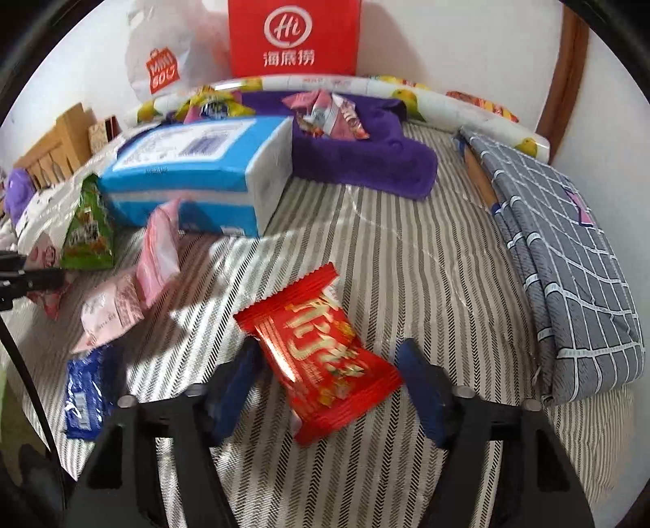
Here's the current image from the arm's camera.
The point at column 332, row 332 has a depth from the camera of 0.11 m.
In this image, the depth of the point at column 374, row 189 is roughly 0.21 m.
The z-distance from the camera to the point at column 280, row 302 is 0.11 m.
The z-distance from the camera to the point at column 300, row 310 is 0.11 m.
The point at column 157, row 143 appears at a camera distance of 0.15 m.
